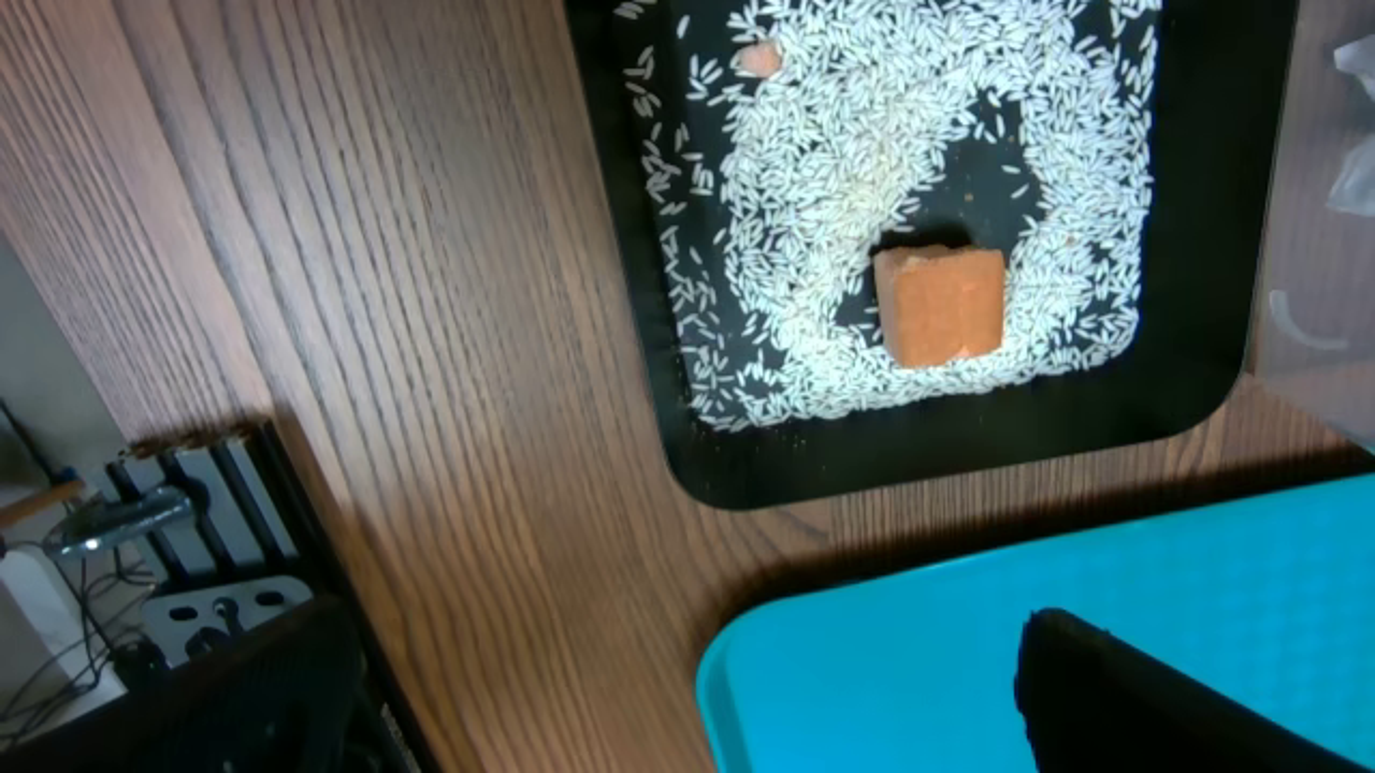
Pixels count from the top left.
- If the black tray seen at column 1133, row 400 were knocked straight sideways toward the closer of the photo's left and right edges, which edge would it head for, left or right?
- Right.
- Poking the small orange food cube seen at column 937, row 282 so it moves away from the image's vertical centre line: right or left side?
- Left.
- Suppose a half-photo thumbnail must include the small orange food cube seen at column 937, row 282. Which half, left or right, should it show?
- Right.
